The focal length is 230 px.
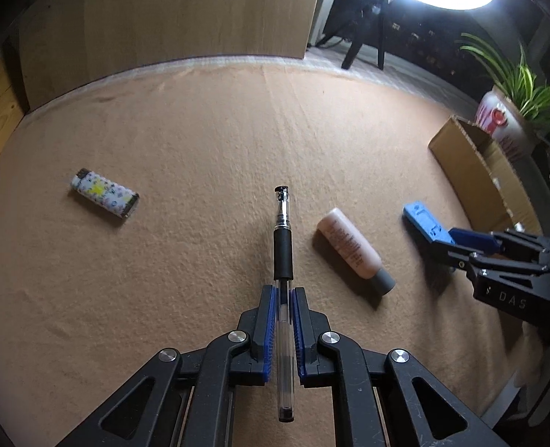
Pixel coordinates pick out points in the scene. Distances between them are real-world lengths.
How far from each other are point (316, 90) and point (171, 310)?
301 millimetres

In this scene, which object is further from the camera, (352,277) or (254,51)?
(254,51)

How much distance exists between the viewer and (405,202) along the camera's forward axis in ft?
0.663

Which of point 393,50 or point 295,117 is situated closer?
point 295,117

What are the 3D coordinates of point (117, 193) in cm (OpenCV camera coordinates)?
(-12.3, -2.5, 14.6)

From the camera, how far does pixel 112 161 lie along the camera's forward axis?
171 mm

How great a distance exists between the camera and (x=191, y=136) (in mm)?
195

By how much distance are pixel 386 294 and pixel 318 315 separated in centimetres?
8.9

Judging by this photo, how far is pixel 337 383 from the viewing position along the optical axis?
0.193ft

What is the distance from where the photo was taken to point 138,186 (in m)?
0.164

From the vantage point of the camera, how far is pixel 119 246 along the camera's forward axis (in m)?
0.140

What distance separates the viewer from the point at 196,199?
6.55 inches

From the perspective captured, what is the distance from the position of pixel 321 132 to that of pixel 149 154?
0.174 m

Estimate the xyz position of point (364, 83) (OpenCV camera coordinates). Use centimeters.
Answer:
(15.1, -24.4, 31.6)

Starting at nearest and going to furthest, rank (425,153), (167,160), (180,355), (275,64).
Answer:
(180,355)
(167,160)
(425,153)
(275,64)

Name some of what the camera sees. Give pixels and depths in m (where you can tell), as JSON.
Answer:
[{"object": "tan felt-like cloth", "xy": [208, 136], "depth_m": 0.197}, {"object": "clear-barrel gel pen", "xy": [282, 239]}, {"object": "patterned lighter", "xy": [105, 193], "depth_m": 0.144}, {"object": "potted plant", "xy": [518, 103]}, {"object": "pink bottle", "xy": [350, 243], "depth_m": 0.149}]

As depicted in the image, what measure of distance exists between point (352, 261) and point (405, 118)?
0.923ft

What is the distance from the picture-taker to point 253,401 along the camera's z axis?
4.32 inches
